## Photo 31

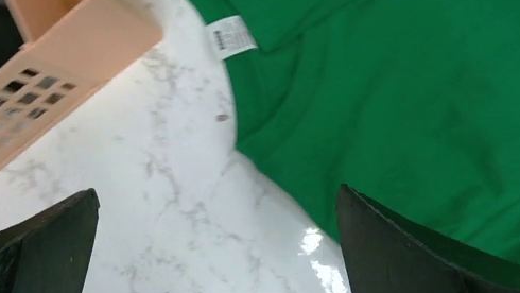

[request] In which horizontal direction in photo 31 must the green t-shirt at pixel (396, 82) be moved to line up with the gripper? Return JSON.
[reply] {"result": "left"}
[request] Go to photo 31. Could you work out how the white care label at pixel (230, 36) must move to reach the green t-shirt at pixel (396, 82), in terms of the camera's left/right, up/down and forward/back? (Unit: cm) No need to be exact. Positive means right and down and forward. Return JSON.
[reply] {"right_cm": 11, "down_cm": 4, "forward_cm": -4}
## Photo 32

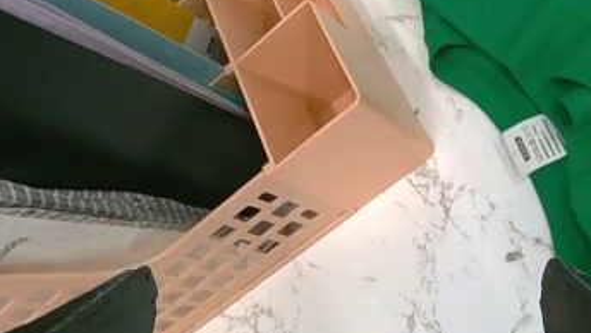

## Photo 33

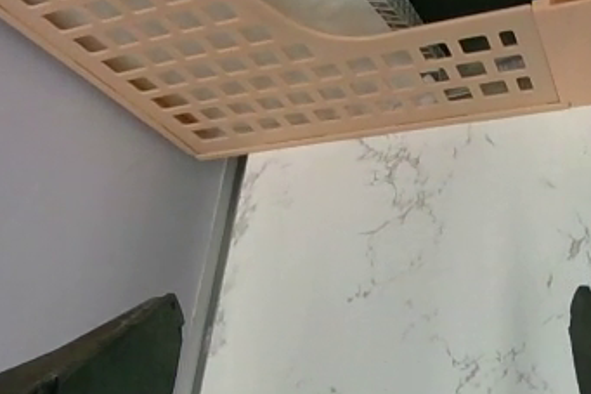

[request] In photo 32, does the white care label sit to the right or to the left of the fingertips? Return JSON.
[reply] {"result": "right"}
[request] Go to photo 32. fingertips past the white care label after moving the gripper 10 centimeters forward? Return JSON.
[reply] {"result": false}
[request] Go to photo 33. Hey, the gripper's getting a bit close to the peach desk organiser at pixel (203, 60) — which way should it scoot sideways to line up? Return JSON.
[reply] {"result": "left"}
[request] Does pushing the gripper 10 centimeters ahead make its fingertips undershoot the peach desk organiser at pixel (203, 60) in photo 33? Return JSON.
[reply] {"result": true}
